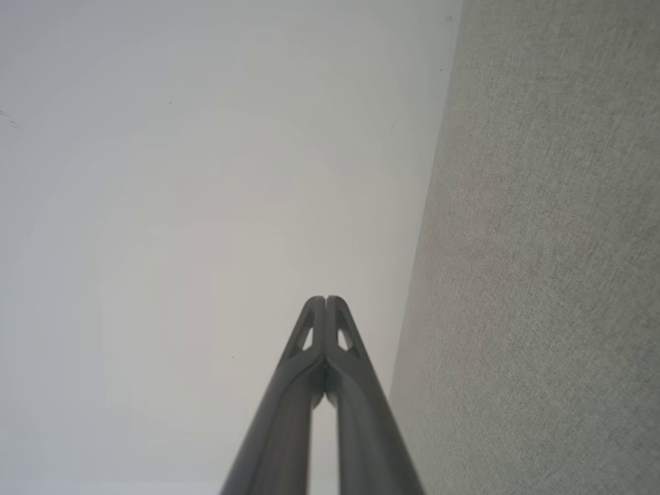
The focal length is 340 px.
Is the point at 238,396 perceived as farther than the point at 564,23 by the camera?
Yes

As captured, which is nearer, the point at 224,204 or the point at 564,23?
the point at 564,23

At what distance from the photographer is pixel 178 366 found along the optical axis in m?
0.673

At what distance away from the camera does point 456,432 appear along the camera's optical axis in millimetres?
292

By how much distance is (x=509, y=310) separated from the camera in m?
0.215

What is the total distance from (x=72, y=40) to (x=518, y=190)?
559 mm

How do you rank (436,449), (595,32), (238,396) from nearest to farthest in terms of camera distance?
(595,32) → (436,449) → (238,396)

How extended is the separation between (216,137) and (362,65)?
0.790ft

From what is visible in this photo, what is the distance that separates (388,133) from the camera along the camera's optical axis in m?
0.535

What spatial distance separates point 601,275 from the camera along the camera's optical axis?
15.0 centimetres

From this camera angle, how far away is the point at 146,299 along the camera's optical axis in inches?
23.67

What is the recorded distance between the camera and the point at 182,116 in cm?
49.0

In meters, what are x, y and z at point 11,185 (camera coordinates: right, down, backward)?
(-0.491, -0.096, -0.492)

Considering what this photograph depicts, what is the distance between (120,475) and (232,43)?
96.4cm

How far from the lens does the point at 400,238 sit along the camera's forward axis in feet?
1.996

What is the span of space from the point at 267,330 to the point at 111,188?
0.358 m

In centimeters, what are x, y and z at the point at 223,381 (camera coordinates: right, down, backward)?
(-22.1, 28.1, -69.7)

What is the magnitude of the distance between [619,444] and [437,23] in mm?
523

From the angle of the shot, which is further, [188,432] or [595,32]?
[188,432]

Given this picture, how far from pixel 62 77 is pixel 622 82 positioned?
1.965ft

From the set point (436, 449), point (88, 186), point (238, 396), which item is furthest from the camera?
point (238, 396)

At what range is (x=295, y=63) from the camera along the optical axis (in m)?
0.483

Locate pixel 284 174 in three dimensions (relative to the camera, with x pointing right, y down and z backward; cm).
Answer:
(-7.2, -11.6, -53.6)
